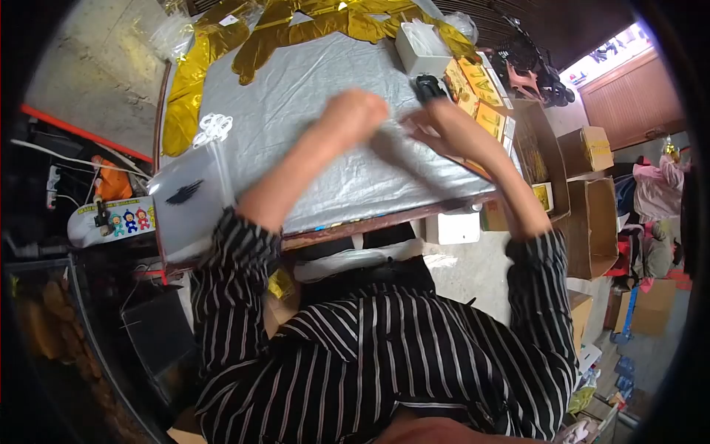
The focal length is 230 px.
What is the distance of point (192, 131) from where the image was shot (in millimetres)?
406

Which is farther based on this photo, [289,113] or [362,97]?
[289,113]

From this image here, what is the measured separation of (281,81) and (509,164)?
0.478 meters

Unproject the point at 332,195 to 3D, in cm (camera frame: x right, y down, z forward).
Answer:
(-3.3, -4.8, 42.0)

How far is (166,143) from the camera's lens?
1.322 ft

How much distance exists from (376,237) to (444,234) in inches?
18.81

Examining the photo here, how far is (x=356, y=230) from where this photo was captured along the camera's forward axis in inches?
15.90

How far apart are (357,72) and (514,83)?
1.159m

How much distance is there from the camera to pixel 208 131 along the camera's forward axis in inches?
15.76

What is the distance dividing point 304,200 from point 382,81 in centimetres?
31.3

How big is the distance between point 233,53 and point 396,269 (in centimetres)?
69.6

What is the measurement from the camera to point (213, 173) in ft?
1.278

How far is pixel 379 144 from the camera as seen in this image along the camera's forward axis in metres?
0.427

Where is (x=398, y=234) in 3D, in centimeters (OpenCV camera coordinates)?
(13.5, 3.6, 62.9)

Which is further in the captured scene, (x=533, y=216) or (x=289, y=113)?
(x=289, y=113)

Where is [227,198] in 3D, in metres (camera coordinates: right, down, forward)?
(-0.236, -0.043, 0.393)

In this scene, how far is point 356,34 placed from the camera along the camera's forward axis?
0.433 metres

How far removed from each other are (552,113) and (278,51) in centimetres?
183.2

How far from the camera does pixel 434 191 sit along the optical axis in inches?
16.64

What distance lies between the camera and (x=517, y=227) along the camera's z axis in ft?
0.910
